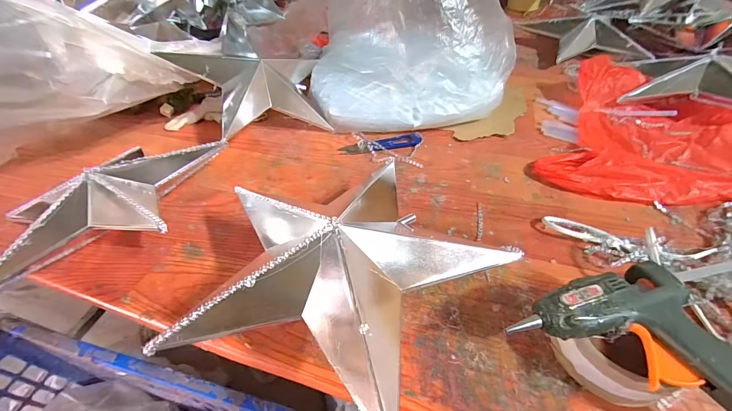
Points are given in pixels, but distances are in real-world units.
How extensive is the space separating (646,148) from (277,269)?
19.55 inches

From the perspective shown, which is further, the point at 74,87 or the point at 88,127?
the point at 88,127

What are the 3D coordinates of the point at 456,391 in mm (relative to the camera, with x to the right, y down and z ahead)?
(70, 143, 257)

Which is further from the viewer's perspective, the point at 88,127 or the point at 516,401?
the point at 88,127

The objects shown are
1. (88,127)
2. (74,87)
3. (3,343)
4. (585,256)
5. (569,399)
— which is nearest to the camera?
(569,399)

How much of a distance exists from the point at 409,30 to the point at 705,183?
1.338 ft

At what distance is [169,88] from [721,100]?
0.825m

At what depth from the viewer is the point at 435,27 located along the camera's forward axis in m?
0.443

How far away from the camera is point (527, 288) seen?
0.318m

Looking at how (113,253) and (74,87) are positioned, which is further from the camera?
(74,87)

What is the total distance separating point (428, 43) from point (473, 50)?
0.211ft

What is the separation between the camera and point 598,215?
381 mm

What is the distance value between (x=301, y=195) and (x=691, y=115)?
61.5 cm

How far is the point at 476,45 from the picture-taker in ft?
1.504

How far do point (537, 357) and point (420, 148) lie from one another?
12.01 inches

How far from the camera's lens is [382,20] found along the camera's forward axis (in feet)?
1.491

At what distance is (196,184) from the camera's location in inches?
17.79

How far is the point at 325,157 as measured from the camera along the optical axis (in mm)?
480

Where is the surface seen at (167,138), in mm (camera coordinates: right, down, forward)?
(-319, -107, 539)

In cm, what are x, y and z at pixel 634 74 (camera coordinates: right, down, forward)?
(45.4, -22.2, 56.5)

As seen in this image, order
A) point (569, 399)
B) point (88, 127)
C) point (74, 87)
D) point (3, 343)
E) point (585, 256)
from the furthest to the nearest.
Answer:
point (3, 343) > point (88, 127) > point (74, 87) > point (585, 256) > point (569, 399)

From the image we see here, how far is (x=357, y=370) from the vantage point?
0.191 m

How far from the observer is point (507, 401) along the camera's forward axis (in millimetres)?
250
